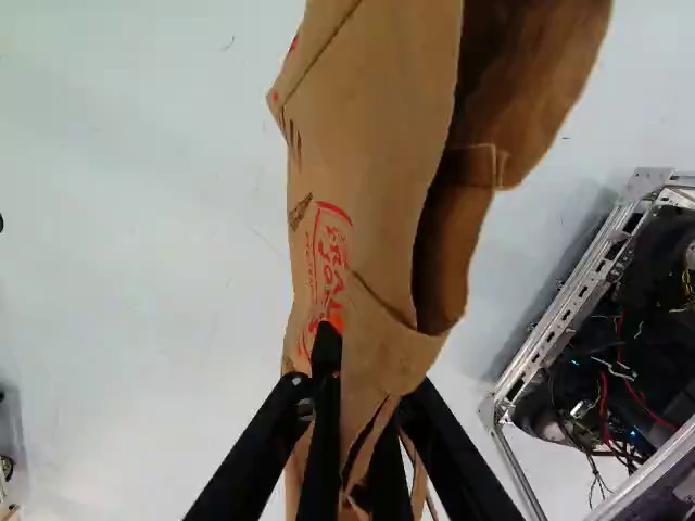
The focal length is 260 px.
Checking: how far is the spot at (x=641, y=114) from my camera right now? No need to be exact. 415 millimeters
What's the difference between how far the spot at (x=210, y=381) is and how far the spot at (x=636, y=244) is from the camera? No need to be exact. 209 millimeters
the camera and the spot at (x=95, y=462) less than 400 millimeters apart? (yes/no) no
